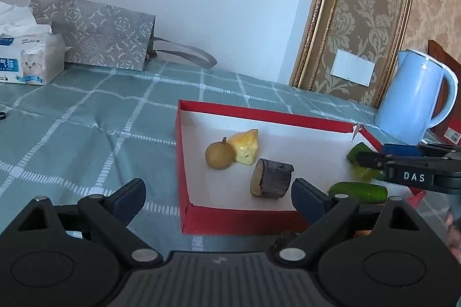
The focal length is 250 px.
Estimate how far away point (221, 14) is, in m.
0.739
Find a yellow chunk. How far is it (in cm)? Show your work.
Location: (244, 143)
Endpoints: (242, 132), (243, 163)
Apparent size = √((243 − 242)² + (163 − 132)²) = 31 px
Actual size ≈ 3.6 cm
Depth = focal length × actual size / apparent size = 250 × 3.6 / 31 = 29.0 cm
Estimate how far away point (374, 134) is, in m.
0.508
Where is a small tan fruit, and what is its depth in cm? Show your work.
Location: (220, 152)
Endpoints: (206, 162), (233, 148)
Apparent size = √((233 − 206)² + (162 − 148)²) = 30 px
Actual size ≈ 3.1 cm
Depth = focal length × actual size / apparent size = 250 × 3.1 / 30 = 25.8 cm
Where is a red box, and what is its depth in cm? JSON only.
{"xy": [226, 210], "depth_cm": 17.2}
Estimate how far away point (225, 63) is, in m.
0.809
